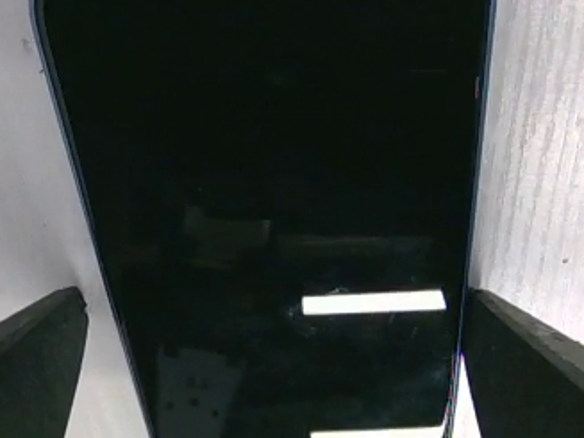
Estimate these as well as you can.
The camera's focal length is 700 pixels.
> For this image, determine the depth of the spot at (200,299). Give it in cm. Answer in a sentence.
The camera sees the spot at (200,299) at a depth of 13.8 centimeters.
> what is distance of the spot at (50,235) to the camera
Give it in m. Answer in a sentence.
From the viewpoint of this photo, the spot at (50,235) is 0.143 meters away.
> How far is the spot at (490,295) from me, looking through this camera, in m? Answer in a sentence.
Looking through the camera, the spot at (490,295) is about 0.139 meters away.
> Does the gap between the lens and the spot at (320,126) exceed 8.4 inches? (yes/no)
No
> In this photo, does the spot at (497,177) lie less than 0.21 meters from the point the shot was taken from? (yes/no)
Yes
